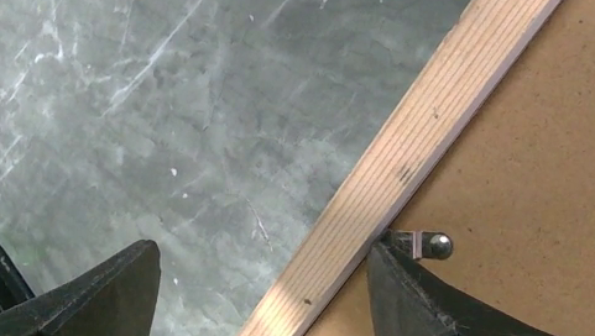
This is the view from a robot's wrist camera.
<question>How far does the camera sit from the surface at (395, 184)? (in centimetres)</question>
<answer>Roughly 14.1 cm.</answer>
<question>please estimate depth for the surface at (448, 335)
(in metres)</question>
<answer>Somewhere near 0.081 m.</answer>
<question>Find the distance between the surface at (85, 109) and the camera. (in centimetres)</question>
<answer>Estimated at 24.5 cm.</answer>
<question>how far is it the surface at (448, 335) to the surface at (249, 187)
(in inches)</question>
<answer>Somewhere around 4.8 in.</answer>
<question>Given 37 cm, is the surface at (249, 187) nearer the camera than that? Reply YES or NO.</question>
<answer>YES</answer>
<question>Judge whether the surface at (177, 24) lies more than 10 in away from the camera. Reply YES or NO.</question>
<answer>NO</answer>
